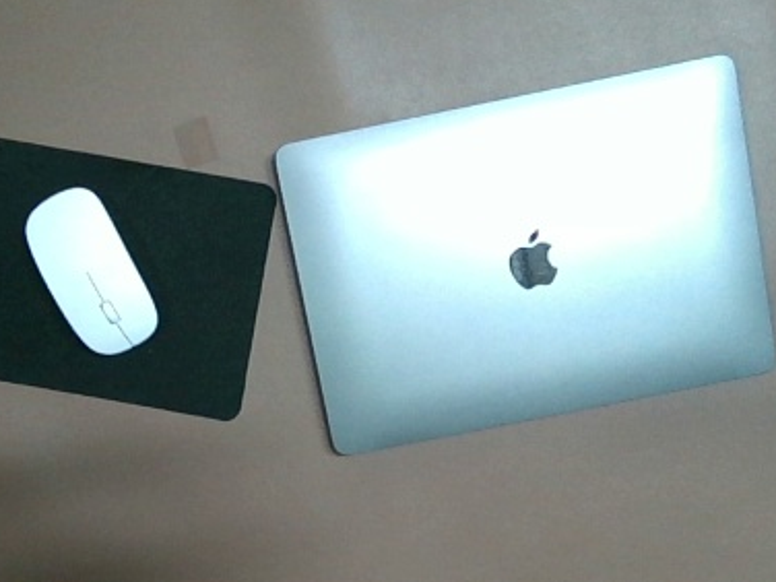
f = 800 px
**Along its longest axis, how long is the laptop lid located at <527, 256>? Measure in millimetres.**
Roughly 300 mm at its longest.

